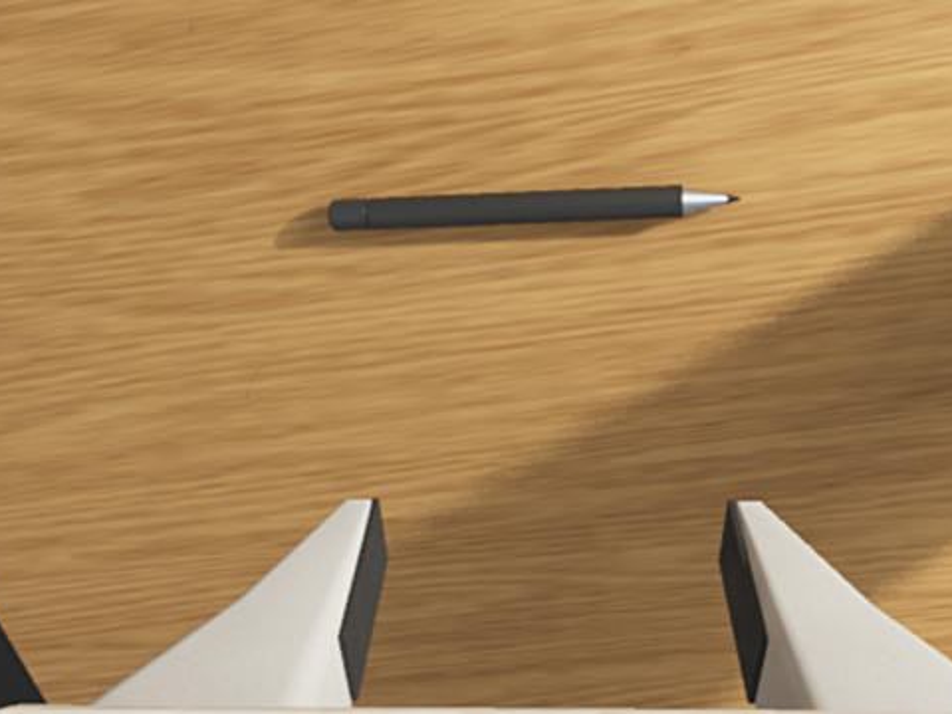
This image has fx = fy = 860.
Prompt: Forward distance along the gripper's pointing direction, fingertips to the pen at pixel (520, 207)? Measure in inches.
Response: 3.6 inches

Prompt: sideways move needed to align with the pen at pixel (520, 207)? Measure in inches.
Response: left: 0.3 inches

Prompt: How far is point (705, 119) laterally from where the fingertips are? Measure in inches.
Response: right: 1.4 inches

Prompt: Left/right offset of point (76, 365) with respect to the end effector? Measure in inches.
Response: left: 5.3 inches

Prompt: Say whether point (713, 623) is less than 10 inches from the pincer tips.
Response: yes

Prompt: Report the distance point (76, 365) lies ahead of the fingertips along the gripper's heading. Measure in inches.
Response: 3.8 inches

